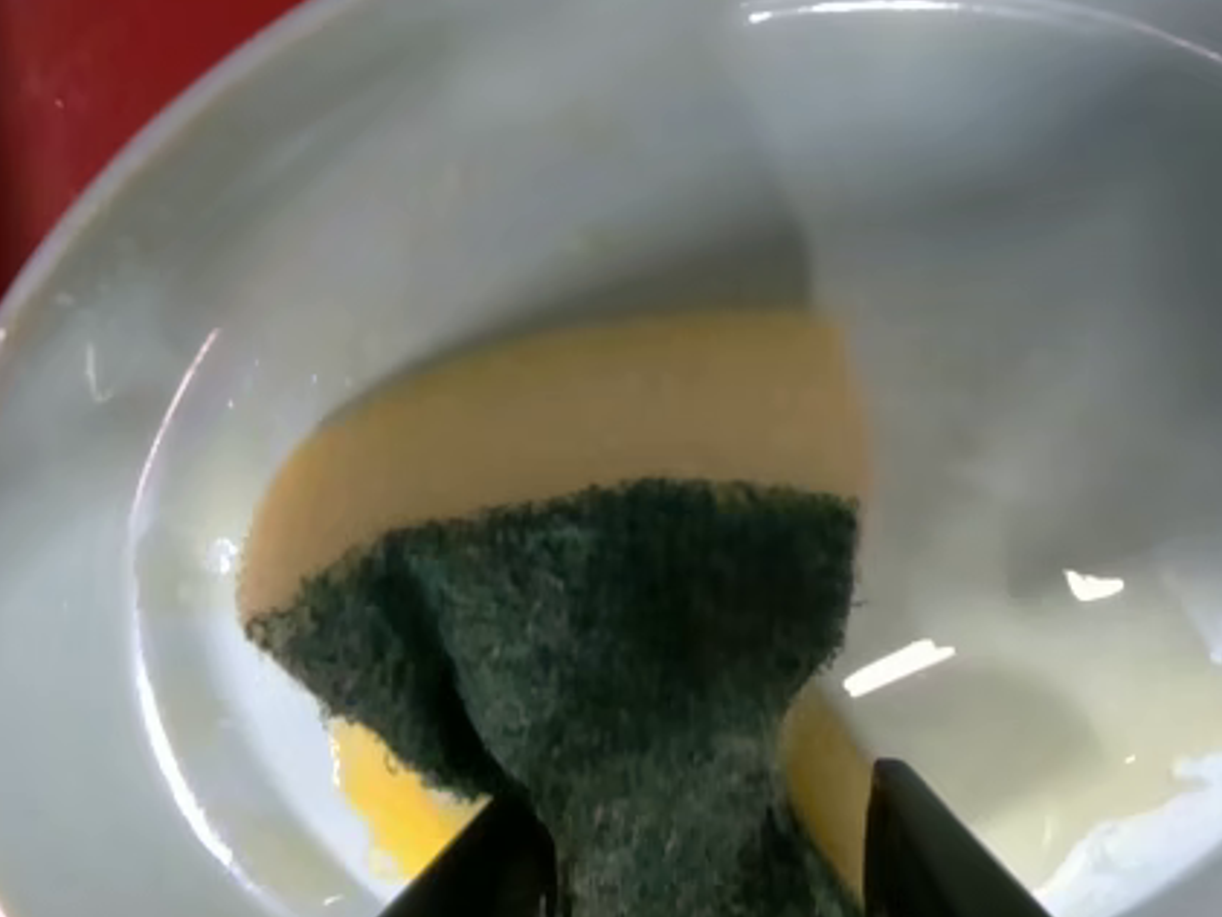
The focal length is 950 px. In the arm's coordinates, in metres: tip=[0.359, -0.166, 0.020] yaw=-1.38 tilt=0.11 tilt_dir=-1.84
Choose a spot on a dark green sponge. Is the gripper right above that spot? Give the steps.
Dark green sponge: pixel (573, 642)
Spot straight below the gripper: (711, 814)
Error right in the image ~ -0.012 m
Error up in the image ~ 0.022 m
Image right, in the arm's axes = (cos(yaw), sin(yaw)) = (cos(-1.38), sin(-1.38)) = (0.190, -0.982)
Image up, in the arm's axes = (-sin(yaw), cos(yaw)) = (0.982, 0.190)
Move = error right * image right + error up * image up = -0.012 * (0.190, -0.982) + 0.022 * (0.982, 0.190) = (0.019, 0.016) m
New position = tip + move = (0.359, -0.166) + (0.019, 0.016) = (0.378, -0.150) m
Length of the move = sqrt(0.019**2 + 0.016**2) = 0.025 m
Lined up (within 0.02 m)? 0.025 >= 0.02, so no
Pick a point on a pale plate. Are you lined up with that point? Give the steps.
Pale plate: pixel (1203, 204)
Spot straight below the gripper: (711, 814)
Error right in the image ~ 0.050 m
Error up in the image ~ 0.055 m
Image right, in the arm's axes = (cos(yaw), sin(yaw)) = (cos(-1.38), sin(-1.38)) = (0.190, -0.982)
Image up, in the arm's axes = (-sin(yaw), cos(yaw)) = (0.982, 0.190)
Move = error right * image right + error up * image up = 0.050 * (0.190, -0.982) + 0.055 * (0.982, 0.190) = (0.064, -0.039) m
New position = tip + move = (0.359, -0.166) + (0.064, -0.039) = (0.423, -0.205) m
Length of the move = sqrt(0.064**2 + (-0.039)**2) = 0.075 m
Lined up (within 0.02 m)? 0.075 >= 0.02, so no
